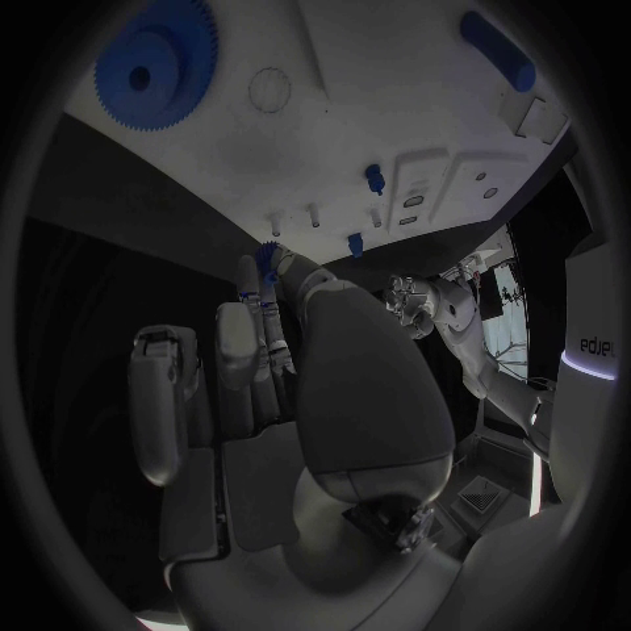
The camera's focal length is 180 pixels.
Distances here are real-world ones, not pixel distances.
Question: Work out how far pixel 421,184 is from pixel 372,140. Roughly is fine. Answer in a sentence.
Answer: Pixel 421,184 and pixel 372,140 are 8 cm apart.

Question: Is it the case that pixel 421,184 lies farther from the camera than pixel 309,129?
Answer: yes

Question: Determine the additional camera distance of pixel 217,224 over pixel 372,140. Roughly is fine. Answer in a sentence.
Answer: The camera's distance to pixel 217,224 is greater than its distance to pixel 372,140 by 5 cm.

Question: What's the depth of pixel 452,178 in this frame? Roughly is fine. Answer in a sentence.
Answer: The z-distance from the camera to pixel 452,178 is 13 cm.

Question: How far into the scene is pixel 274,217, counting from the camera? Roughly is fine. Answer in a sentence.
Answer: The estimated depth of pixel 274,217 from the camera is 18 cm.

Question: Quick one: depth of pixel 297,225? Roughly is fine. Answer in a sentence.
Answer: From the viewpoint of this photo, pixel 297,225 is 20 cm away.

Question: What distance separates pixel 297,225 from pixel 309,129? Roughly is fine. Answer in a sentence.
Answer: The vector from pixel 297,225 to pixel 309,129 has a length of 11 cm.

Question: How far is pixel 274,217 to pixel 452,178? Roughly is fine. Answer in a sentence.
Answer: Going straight from pixel 274,217 to pixel 452,178 covers 20 cm.

